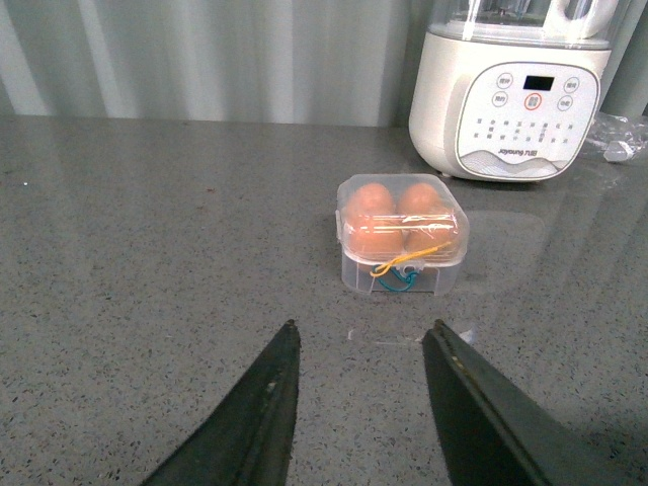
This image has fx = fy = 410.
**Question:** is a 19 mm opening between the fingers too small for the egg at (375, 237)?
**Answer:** yep

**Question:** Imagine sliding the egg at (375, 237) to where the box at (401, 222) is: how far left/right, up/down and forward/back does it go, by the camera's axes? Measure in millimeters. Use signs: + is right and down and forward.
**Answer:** [+19, -11, -1]

